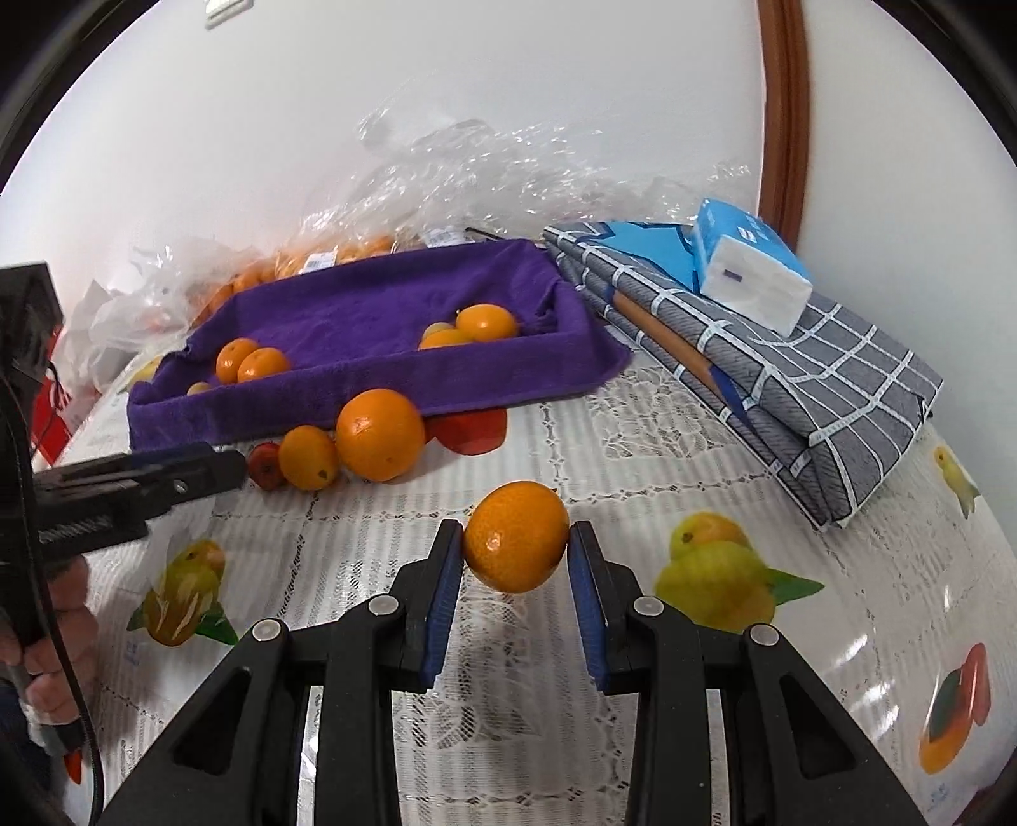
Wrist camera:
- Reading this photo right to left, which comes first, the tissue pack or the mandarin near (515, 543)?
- The tissue pack.
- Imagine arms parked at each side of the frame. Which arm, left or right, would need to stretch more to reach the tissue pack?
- Left.
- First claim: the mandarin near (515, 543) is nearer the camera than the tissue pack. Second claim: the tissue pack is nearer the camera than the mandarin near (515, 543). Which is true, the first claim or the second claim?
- The first claim.
